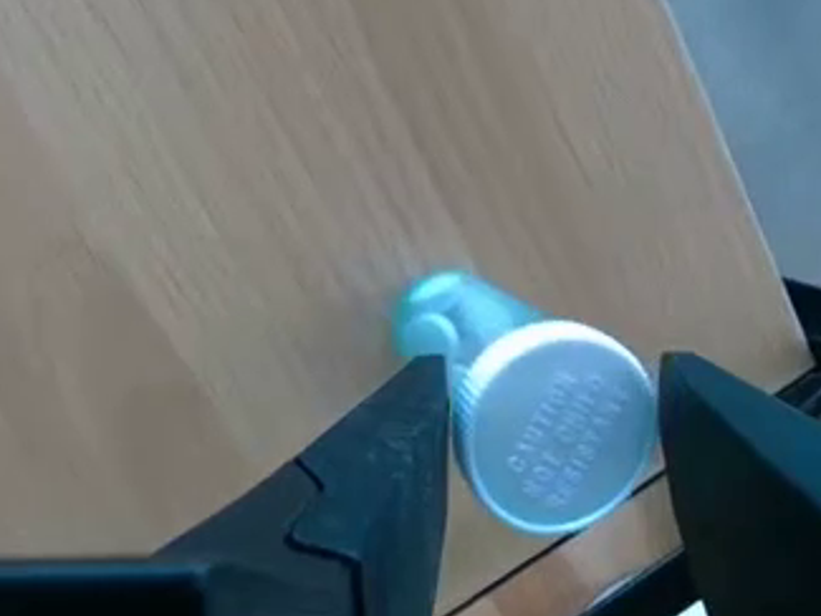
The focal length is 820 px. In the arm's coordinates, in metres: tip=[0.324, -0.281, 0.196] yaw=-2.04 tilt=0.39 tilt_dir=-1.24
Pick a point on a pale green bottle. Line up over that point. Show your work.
Pale green bottle: pixel (536, 427)
Spot straight below the gripper: (570, 388)
Gap right in the picture ≈ -0.008 m
Gap up in the picture ≈ -0.002 m
Picture right, in the arm's axes = (cos(yaw), sin(yaw)) = (cos(-2.04), sin(-2.04)) = (-0.452, -0.892)
Picture up, in the arm's axes = (-sin(yaw), cos(yaw)) = (0.892, -0.452)
Move = gap right × picture right + gap up × picture up = -0.008 × (-0.452, -0.892) + (-0.002) × (0.892, -0.452) = (0.002, 0.008) m
Target = tip + move = (0.324, -0.281) + (0.002, 0.008) = (0.326, -0.273) m
Distance to move = √(0.002² + 0.008²) = 0.008 m
Lined up before moving (within 0.02 m)? 0.008 < 0.02, so yes
